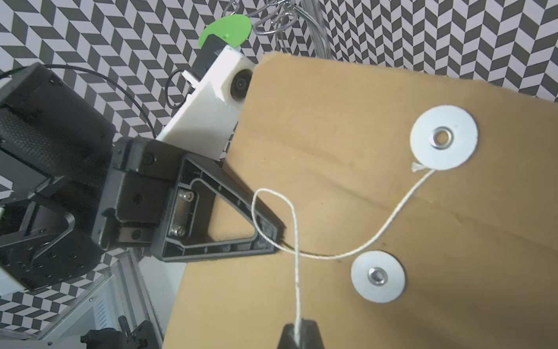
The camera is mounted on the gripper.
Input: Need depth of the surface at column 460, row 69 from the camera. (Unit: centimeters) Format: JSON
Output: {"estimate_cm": 50.4}
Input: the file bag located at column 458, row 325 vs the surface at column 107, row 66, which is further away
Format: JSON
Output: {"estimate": "surface at column 107, row 66"}
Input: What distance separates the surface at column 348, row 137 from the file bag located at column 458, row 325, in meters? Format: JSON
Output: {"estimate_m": 0.085}
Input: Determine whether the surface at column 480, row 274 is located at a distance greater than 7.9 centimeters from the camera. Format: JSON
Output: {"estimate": true}
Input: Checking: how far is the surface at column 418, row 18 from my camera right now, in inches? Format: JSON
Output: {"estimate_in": 20.1}
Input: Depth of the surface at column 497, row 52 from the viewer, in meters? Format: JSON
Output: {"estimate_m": 0.438}
